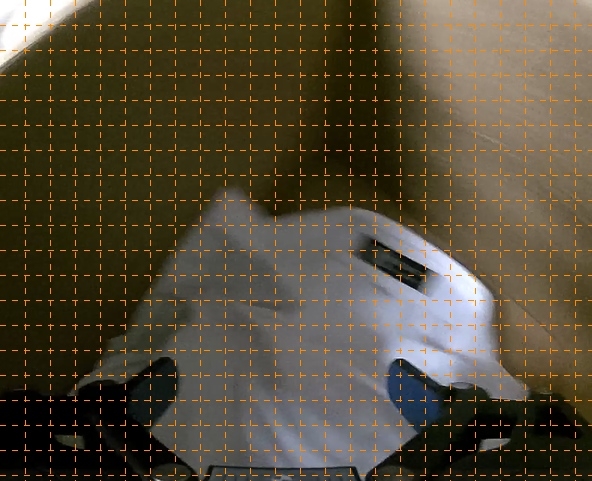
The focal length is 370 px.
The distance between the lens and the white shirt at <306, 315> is 0.22 meters.
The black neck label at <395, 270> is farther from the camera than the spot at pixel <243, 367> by 0.05 meters.
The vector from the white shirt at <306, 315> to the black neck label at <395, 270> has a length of 0.07 meters.
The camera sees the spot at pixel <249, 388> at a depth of 0.19 meters.
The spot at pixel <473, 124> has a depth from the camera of 0.18 meters.
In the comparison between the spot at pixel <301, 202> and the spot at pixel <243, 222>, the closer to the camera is the spot at pixel <243, 222>.
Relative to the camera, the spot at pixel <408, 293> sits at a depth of 0.25 meters.
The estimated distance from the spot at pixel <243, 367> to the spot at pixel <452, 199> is 0.16 meters.
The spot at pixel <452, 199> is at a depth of 0.23 meters.
